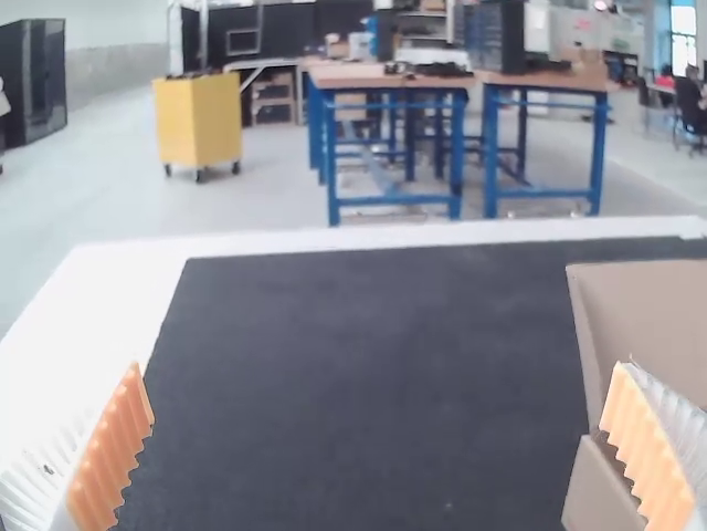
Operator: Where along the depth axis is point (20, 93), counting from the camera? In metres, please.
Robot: The depth is 5.848 m.
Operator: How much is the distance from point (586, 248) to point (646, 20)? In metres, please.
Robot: About 6.921 m.
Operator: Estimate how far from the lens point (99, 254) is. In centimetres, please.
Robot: I'd estimate 99.4 cm.
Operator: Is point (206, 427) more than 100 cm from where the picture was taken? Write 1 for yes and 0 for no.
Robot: 0
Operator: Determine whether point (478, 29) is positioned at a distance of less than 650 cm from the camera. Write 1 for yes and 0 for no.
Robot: 1
